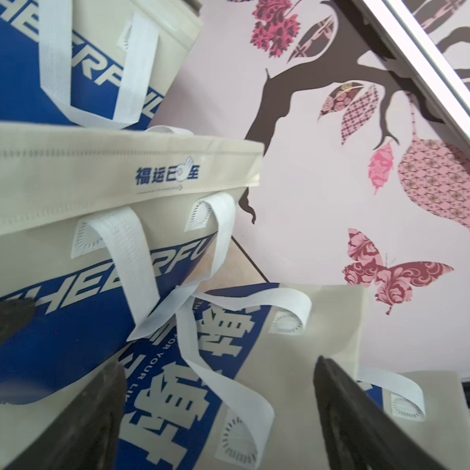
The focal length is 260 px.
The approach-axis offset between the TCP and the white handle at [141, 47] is 23.7 centimeters.
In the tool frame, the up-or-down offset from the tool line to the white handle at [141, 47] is 11.8 centimeters up.
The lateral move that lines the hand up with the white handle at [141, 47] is 7.8 centimeters left.
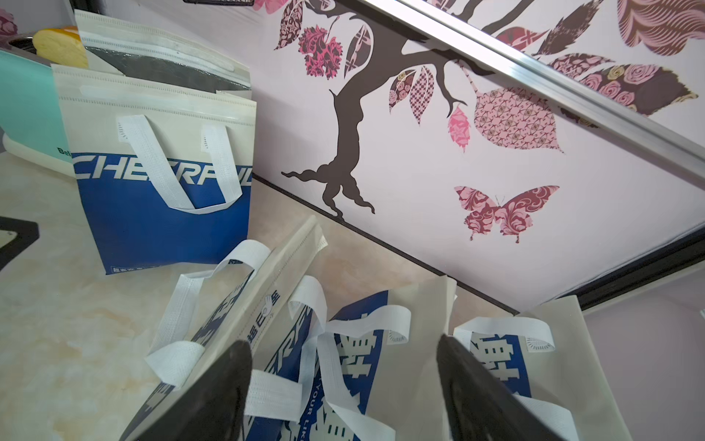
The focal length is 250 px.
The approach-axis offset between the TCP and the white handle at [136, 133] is 21.0 centimeters.
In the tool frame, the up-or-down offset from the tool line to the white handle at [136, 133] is 3.9 centimeters up.
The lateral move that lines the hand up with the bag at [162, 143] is 20.9 centimeters left.
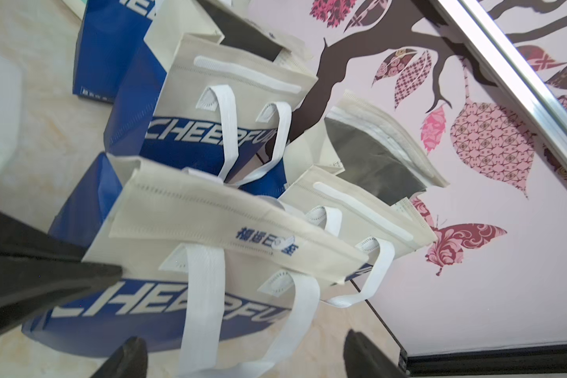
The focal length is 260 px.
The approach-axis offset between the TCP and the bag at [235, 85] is 24.8 centimeters.
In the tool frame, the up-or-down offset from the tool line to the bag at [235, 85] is 6.2 centimeters up.
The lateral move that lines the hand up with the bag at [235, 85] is 1.4 centimeters left.
